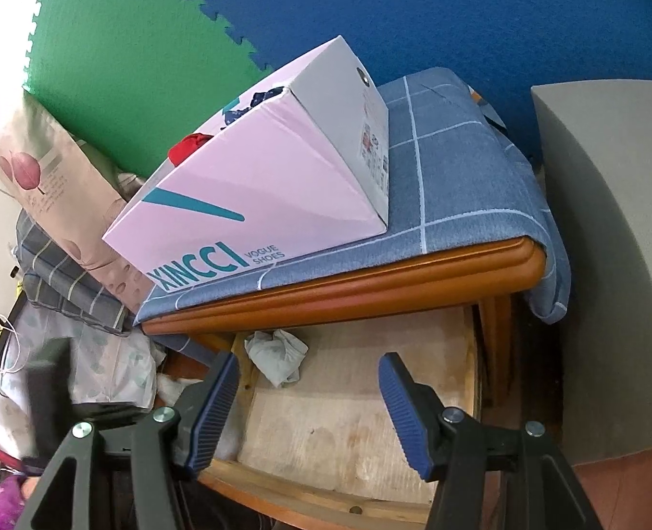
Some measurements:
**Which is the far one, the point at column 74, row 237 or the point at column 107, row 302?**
I think the point at column 107, row 302.

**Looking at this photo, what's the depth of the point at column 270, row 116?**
Estimated at 143 mm.

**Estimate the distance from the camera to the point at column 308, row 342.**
471 mm or so.

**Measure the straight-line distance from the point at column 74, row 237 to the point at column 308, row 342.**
732 mm or so.

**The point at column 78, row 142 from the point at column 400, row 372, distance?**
The distance is about 993 mm.

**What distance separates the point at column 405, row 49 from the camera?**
Roughly 381 mm from the viewpoint.

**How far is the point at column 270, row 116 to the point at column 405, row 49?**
Looks like 400 mm.

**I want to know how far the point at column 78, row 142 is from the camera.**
It's roughly 588 mm from the lens.

